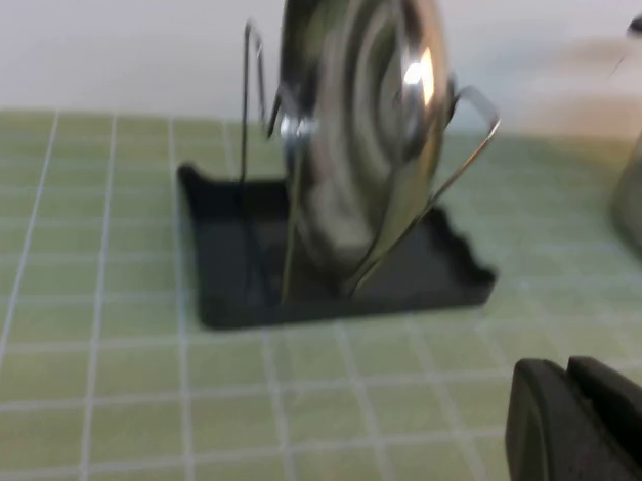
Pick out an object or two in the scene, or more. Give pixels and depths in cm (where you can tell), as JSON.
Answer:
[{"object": "rack", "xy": [242, 271], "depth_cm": 43.6}, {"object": "lid", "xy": [364, 128]}]

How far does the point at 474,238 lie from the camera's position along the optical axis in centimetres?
51.0

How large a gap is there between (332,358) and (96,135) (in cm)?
32.5

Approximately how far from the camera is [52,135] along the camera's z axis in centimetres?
55.3

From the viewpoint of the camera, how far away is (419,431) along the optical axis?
345mm

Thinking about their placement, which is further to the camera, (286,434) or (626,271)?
(626,271)

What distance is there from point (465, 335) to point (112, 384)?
0.224 metres

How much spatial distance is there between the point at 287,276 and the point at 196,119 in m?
0.250

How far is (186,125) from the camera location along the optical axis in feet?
1.973

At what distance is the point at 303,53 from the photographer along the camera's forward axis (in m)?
0.429

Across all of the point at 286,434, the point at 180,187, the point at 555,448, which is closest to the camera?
the point at 555,448

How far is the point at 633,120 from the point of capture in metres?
0.699

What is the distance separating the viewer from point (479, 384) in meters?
0.380

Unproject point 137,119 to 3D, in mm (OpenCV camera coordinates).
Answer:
(-176, -117, 598)

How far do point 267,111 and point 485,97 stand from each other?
0.228 m

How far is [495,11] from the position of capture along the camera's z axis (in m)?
0.592

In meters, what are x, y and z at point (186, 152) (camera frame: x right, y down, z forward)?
(-0.121, -0.079, 0.559)

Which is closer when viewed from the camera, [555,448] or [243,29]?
[555,448]
